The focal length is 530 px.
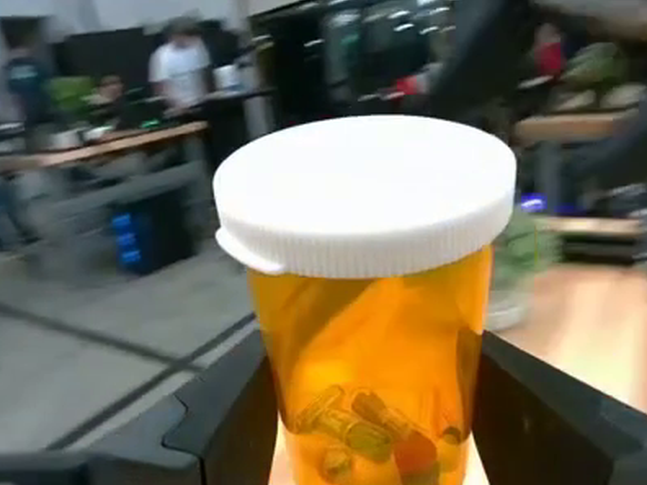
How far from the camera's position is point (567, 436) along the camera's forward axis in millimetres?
66

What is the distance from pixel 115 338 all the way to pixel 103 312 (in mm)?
401

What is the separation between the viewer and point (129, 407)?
2.11 meters

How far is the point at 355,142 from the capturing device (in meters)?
0.09

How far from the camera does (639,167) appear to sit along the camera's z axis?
0.515 ft

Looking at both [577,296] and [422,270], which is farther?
[577,296]

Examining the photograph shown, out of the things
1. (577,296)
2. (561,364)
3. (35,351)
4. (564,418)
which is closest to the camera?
(564,418)

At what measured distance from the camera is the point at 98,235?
12.374ft

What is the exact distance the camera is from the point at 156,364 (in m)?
2.42

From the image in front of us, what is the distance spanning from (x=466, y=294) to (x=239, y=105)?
4.58 metres

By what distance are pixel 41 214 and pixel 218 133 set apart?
4.853 feet

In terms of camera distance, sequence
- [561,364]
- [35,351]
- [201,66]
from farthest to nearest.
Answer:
[201,66]
[35,351]
[561,364]

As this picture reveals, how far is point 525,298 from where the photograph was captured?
51.8 cm

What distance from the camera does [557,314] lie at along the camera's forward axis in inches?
22.65

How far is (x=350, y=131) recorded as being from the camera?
0.307 ft

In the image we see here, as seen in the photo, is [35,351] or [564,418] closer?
[564,418]

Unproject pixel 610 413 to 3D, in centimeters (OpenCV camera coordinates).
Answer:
(3.8, 2.3, 6.8)

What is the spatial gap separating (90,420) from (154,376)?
1.097 feet

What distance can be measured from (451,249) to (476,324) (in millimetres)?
20

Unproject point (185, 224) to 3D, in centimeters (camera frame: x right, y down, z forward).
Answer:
(-96.7, -12.4, 373.1)

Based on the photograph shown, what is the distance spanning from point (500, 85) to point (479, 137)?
0.516ft

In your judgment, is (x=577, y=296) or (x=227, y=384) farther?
(x=577, y=296)

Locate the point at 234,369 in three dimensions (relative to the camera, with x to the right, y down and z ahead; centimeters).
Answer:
(-1.4, 2.0, 8.4)
